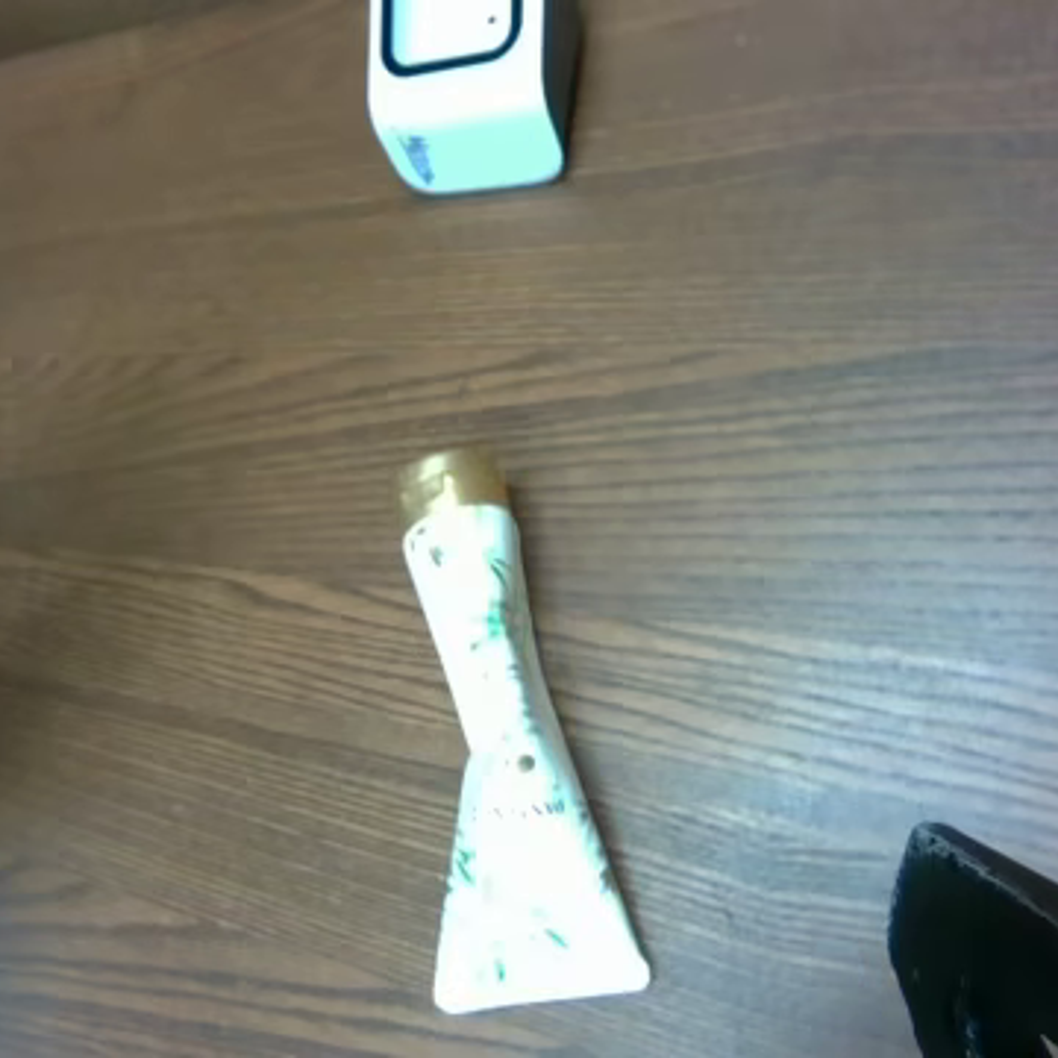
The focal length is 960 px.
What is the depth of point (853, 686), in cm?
34.7
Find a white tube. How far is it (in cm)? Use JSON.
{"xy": [536, 927], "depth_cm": 34.6}
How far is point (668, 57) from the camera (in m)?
0.46
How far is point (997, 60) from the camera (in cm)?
39.2
